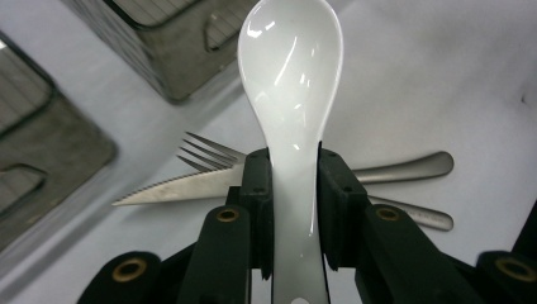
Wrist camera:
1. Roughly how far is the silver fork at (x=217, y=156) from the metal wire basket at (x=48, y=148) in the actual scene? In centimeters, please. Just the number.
8.9
